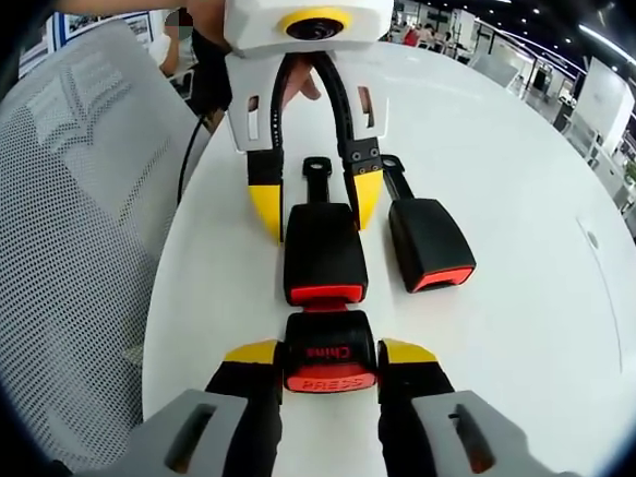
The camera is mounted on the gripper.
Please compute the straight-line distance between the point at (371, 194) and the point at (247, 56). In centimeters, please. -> My estimate is 12.0 cm.
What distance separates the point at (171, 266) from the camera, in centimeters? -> 16.4 cm or so.
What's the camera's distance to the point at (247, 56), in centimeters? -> 9.2 cm from the camera.
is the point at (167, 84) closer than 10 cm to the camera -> no
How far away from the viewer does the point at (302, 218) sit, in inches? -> It's roughly 6.2 in from the lens.
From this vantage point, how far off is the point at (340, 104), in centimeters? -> About 12.3 cm.
